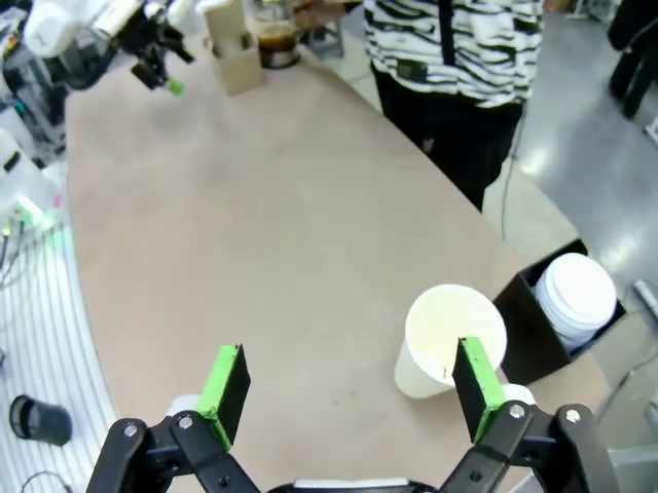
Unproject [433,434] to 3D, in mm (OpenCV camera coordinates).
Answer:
(124, 216, 399)

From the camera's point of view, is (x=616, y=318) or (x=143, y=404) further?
(x=143, y=404)

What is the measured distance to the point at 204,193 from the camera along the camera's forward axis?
1.909 ft

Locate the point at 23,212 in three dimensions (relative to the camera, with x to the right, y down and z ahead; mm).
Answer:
(-736, -101, 679)

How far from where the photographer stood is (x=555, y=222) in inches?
63.88

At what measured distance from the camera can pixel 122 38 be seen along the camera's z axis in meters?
0.443

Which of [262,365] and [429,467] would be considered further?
[262,365]

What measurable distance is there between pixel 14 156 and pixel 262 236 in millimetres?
644

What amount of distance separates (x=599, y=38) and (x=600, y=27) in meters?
0.554

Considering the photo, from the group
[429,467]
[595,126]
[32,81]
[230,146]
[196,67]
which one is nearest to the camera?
[429,467]

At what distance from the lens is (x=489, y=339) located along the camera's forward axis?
1.019 ft

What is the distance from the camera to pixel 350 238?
53.4 centimetres

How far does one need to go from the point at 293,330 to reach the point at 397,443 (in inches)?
7.52

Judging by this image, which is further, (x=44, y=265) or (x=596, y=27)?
(x=596, y=27)

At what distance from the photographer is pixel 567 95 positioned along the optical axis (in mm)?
2187

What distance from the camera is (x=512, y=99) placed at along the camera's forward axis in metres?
0.559

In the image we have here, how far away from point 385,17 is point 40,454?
1.007m

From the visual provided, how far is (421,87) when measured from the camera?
0.603m

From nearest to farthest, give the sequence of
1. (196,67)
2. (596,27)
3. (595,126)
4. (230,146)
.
(230,146) → (196,67) → (595,126) → (596,27)

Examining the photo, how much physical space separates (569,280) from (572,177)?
6.176ft

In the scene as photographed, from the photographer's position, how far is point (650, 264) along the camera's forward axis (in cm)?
149.1

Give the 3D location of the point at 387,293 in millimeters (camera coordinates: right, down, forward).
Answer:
(77, 52, 492)

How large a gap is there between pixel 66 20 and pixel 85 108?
0.400 m
